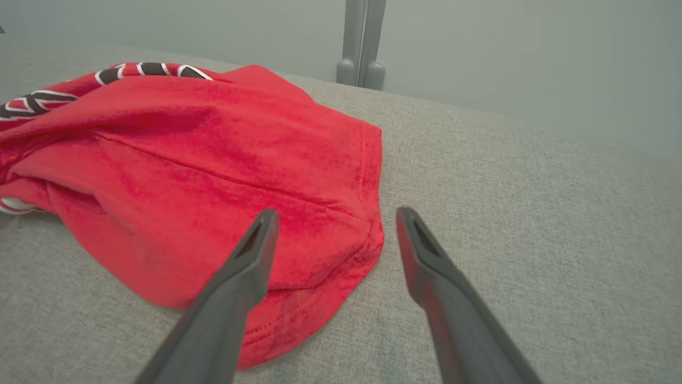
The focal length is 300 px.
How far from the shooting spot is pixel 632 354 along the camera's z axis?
17.1cm

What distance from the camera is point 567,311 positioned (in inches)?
7.22

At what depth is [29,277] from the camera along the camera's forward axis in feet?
0.54

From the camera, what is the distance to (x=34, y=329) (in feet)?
0.48

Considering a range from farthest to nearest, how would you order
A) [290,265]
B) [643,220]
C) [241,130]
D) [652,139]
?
1. [652,139]
2. [643,220]
3. [241,130]
4. [290,265]

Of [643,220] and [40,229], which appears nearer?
[40,229]

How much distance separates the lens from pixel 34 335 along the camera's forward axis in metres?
0.14

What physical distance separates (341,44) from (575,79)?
46.1 cm

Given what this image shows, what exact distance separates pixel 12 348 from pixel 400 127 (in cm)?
31.3

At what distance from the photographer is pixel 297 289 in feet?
0.50

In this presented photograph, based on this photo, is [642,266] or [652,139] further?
[652,139]

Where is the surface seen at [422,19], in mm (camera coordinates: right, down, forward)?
(152, -323, 561)

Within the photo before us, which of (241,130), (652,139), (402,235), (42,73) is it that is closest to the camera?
(402,235)

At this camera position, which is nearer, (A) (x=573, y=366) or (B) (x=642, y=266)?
(A) (x=573, y=366)

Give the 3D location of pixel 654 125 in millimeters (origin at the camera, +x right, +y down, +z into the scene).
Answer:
(642, -137, 613)

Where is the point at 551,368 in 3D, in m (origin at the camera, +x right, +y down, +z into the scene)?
(0.114, 0.095, 0.162)

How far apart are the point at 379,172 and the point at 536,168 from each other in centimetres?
15.3

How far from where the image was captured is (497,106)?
0.66 metres

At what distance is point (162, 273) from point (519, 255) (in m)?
0.22

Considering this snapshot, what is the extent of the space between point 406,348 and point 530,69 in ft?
2.07

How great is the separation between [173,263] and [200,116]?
0.09m

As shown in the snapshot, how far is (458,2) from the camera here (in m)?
0.53

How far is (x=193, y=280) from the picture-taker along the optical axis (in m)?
0.14
